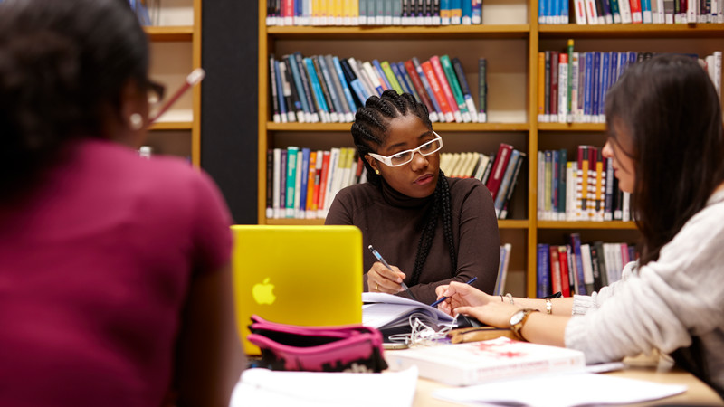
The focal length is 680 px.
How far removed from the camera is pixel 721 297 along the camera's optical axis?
108 cm

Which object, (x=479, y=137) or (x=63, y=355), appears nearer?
(x=63, y=355)

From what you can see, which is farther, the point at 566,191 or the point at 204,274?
the point at 566,191

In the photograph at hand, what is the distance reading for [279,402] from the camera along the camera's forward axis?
3.05 ft

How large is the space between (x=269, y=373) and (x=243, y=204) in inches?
84.4

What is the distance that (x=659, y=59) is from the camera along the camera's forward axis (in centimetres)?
122

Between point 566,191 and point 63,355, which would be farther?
point 566,191

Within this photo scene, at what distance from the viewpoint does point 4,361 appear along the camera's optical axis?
59 cm

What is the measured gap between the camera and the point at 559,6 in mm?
3010

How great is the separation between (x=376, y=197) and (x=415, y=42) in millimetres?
1238

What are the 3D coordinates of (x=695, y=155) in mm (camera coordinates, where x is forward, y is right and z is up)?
(1189, 584, 85)

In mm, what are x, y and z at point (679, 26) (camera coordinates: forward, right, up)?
(2951, 1379, 769)

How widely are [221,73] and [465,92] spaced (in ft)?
3.69

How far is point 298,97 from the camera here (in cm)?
313

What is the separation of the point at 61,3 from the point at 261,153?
248 cm

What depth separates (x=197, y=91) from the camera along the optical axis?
123 inches

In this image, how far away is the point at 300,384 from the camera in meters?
0.98

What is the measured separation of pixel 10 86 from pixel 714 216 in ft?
3.31

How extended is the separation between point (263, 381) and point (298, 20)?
234 cm

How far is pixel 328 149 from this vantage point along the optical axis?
3.33 metres

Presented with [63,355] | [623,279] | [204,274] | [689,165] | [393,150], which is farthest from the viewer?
[393,150]

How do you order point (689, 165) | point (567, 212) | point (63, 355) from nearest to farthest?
point (63, 355)
point (689, 165)
point (567, 212)

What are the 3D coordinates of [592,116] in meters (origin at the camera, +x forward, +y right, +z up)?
(3.03, 1.03, 0.39)
